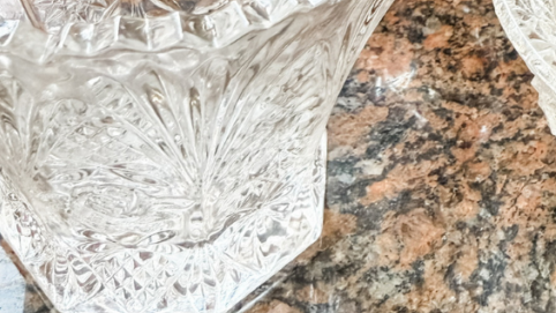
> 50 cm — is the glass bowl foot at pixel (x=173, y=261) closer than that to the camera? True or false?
true
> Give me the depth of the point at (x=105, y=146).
33.9 cm
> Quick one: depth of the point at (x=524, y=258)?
38.5 cm
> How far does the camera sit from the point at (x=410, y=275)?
38.0 cm
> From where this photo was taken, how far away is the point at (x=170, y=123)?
33.3 cm
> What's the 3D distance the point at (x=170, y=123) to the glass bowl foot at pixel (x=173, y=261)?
5.2 cm
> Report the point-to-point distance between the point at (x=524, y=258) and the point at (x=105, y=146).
12.0 cm
